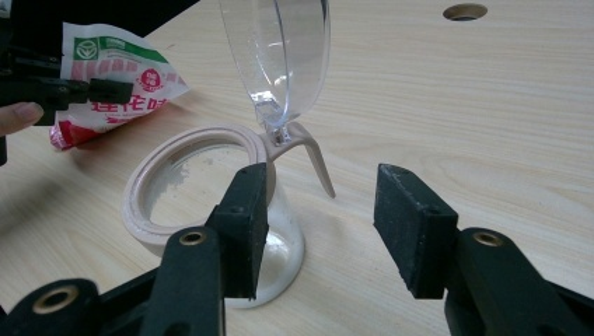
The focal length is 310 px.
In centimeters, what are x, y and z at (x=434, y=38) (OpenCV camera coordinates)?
(16.3, -15.2, 35.7)

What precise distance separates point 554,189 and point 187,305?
244mm

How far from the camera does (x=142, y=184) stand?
6.38 inches

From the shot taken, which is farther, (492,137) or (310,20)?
(492,137)

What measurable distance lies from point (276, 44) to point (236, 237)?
0.376ft

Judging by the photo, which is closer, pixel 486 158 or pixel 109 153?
pixel 486 158

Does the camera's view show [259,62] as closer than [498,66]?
Yes

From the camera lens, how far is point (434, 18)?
1.267 feet

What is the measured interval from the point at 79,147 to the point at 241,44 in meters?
0.330

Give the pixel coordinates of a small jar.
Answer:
(189, 195)

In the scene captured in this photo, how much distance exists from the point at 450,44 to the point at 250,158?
0.300 metres

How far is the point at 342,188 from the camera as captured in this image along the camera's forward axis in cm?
24.3

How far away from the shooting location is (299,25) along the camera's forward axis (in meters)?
0.095

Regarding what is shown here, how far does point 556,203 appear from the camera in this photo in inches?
7.68

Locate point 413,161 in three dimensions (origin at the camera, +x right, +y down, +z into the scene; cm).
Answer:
(9.4, -0.5, 24.3)

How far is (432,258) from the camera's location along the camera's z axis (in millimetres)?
73

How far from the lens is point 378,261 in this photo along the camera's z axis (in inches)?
7.79

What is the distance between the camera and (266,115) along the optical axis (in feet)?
0.492
